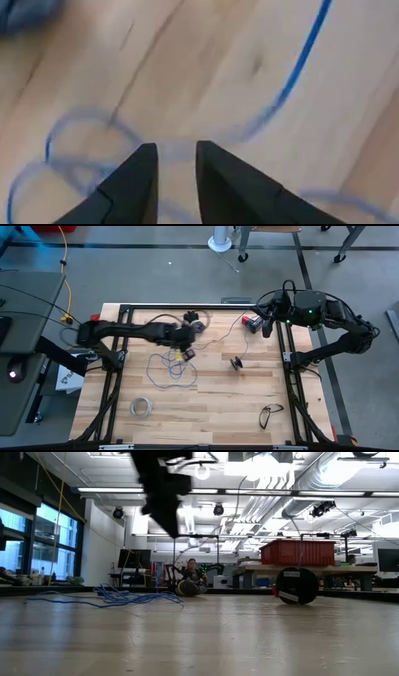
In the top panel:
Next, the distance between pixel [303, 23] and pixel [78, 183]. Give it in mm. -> 182 mm.
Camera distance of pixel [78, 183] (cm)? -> 23.6 cm.
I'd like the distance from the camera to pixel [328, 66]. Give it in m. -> 0.253 m.
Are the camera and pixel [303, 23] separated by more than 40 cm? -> No.
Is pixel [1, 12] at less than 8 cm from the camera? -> No.
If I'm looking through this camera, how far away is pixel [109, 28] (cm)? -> 24.7 cm.
